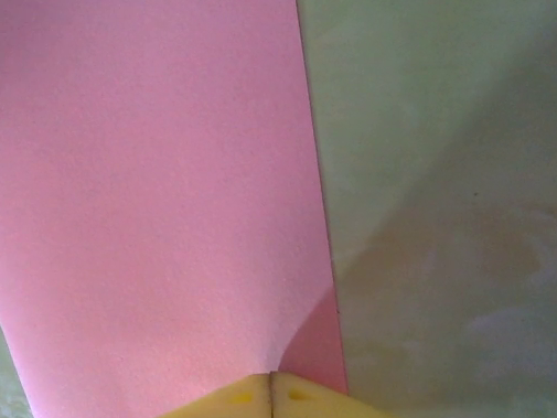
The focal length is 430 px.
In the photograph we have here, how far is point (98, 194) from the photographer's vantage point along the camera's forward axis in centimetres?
9.6

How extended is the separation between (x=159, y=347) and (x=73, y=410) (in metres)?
0.051

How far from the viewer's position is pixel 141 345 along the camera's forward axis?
0.105 m

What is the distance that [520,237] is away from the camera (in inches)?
2.57

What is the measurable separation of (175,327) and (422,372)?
54 mm

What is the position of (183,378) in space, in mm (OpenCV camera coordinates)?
(-23, 42, 103)

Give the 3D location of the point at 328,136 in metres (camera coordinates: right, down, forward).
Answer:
(0.008, -0.012, 0.072)

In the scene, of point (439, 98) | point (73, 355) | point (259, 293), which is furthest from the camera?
point (73, 355)

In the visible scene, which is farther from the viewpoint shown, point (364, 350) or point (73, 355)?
point (73, 355)

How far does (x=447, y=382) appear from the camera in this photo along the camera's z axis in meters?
0.077

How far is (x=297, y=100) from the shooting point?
0.072 metres

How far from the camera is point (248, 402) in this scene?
0.076m

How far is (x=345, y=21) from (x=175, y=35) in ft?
0.101

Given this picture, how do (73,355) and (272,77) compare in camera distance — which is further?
(73,355)

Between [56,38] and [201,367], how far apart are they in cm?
7.8

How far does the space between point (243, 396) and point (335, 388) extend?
0.020m

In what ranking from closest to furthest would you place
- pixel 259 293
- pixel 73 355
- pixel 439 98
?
pixel 439 98, pixel 259 293, pixel 73 355

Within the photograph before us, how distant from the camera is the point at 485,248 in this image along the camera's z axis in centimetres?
6.8

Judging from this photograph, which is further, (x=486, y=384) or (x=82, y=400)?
(x=82, y=400)

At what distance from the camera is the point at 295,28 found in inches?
2.71

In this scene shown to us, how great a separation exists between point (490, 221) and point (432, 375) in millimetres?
31

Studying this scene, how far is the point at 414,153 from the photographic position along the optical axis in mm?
68

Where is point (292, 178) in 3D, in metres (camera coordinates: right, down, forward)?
(0.002, -0.005, 0.077)
